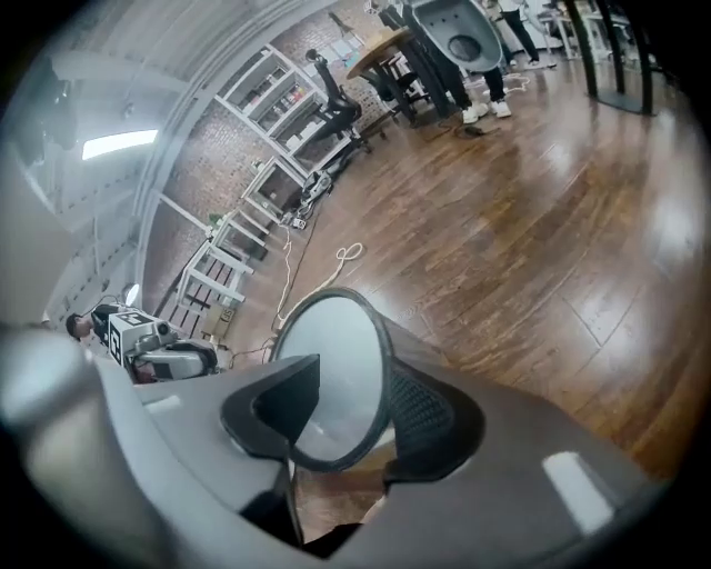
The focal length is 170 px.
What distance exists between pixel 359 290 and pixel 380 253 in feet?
0.527

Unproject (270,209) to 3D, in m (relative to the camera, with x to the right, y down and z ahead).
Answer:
(-1.522, -1.262, 2.702)

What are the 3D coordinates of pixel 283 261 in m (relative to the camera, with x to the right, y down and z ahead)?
(-0.602, -0.151, 1.348)

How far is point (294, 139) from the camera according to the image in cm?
180.1

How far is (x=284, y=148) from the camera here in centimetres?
191.6

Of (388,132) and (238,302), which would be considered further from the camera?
(238,302)

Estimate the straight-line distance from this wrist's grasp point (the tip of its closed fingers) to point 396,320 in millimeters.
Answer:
372

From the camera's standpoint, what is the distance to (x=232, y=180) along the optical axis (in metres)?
2.246

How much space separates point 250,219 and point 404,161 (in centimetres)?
271.5

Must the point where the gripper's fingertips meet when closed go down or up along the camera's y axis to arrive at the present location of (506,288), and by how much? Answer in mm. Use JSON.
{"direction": "up", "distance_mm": 33}

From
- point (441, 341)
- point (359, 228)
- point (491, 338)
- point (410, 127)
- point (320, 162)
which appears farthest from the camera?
point (320, 162)

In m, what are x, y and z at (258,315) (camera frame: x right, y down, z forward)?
(-0.758, 0.277, 1.192)

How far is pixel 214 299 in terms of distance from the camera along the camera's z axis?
224.9 centimetres

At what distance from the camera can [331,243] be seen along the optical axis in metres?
0.931

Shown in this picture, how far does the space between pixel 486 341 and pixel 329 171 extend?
1974mm

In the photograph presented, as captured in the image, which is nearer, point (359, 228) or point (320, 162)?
point (359, 228)

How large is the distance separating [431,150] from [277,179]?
2.675 m

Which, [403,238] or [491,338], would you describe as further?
[403,238]

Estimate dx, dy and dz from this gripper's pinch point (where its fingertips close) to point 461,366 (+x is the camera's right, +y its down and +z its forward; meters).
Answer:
(0.232, 0.130, 0.191)

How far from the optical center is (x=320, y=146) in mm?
2254

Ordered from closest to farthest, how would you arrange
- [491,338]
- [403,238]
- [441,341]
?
[491,338] → [441,341] → [403,238]

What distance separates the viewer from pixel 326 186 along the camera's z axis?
162.7 centimetres

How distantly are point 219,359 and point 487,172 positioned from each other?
2628 millimetres

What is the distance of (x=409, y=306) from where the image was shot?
44.8 centimetres

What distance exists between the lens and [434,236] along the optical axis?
49.6 centimetres

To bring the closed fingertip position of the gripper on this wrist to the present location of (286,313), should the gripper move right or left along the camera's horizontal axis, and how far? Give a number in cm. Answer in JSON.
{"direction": "left", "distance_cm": 38.2}

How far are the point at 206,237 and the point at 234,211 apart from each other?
4.013ft
